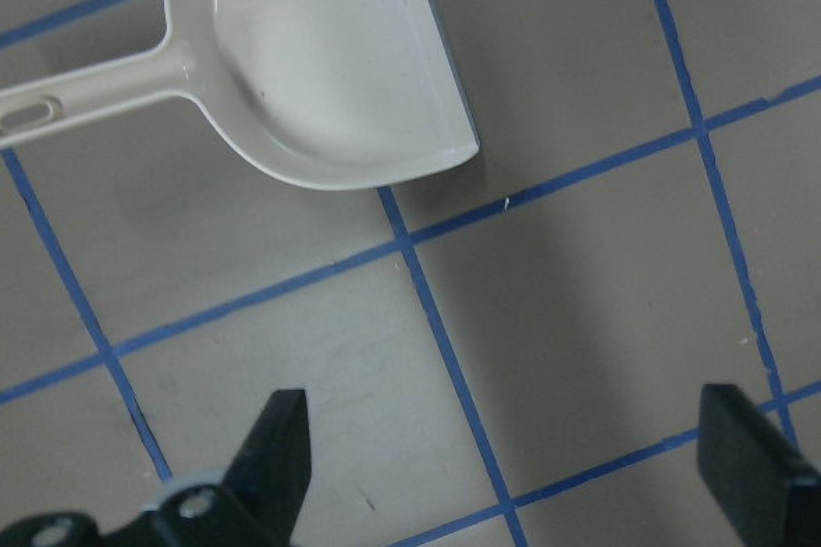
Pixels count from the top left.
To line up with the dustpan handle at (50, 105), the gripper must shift left.
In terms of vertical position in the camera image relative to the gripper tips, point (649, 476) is further down.
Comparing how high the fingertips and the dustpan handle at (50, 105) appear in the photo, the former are lower.
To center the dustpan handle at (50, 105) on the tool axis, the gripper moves 25.9 cm to the left and 6.7 cm up.
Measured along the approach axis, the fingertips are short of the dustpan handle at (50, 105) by 24.0 cm.
